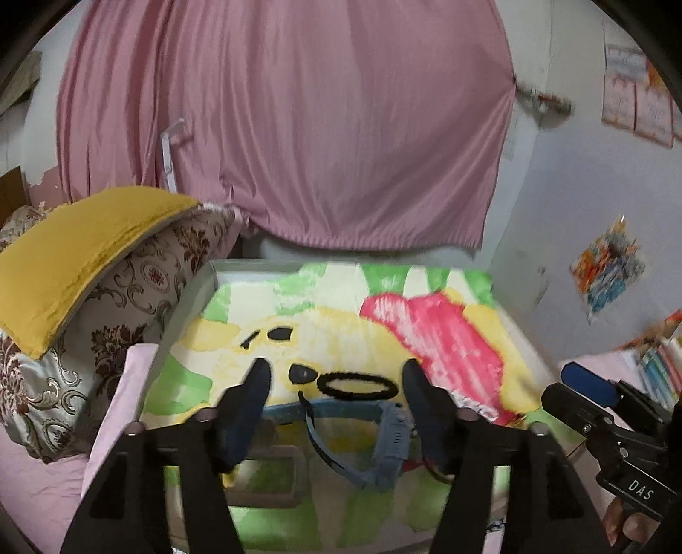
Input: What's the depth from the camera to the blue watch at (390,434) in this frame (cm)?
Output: ~12.3 cm.
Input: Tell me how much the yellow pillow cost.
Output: I can't tell the pillow's price from a photo.
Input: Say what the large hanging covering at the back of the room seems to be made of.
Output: Fabric
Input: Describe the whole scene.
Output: A tray with a colourful cartoon picture sits in a room, holding a blue watch-like band, a black loop and a few other small items. Pillows lie to the left, a pink curtain hangs behind, and papers and a colourful decoration are on the wall to the right. Dark gripper parts are visible in the foreground.
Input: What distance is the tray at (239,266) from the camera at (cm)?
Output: ~25.3 cm.
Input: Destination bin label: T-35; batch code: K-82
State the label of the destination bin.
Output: T-35
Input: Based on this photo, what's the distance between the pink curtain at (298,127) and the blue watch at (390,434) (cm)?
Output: ~109.3 cm.
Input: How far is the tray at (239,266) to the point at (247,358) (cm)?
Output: ~10.2 cm.
